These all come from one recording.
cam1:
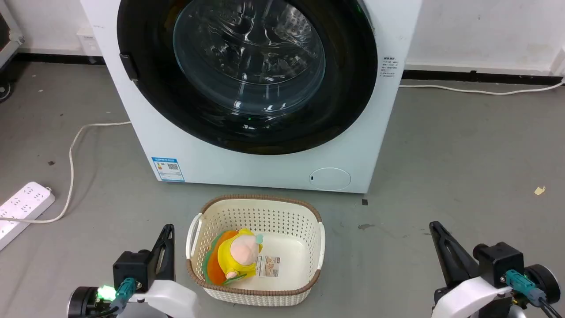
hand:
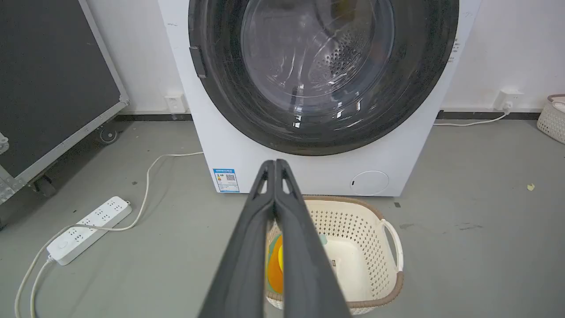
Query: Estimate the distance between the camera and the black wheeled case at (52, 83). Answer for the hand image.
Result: 75.4 centimeters
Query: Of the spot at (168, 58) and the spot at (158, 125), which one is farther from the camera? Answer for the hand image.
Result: the spot at (158, 125)
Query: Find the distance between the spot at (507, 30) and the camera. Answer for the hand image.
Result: 80.7 centimeters
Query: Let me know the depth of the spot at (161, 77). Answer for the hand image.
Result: 108.2 centimeters
